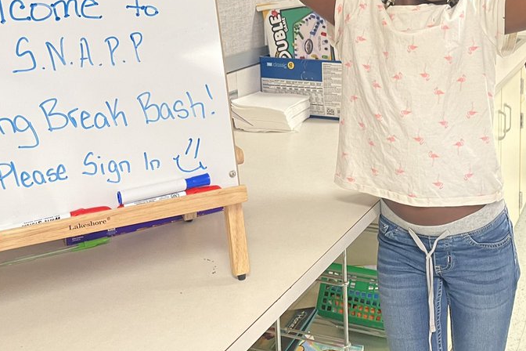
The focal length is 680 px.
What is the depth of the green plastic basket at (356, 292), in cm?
172.3
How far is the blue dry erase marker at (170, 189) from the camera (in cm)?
107.5
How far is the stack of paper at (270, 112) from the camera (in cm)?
193.5
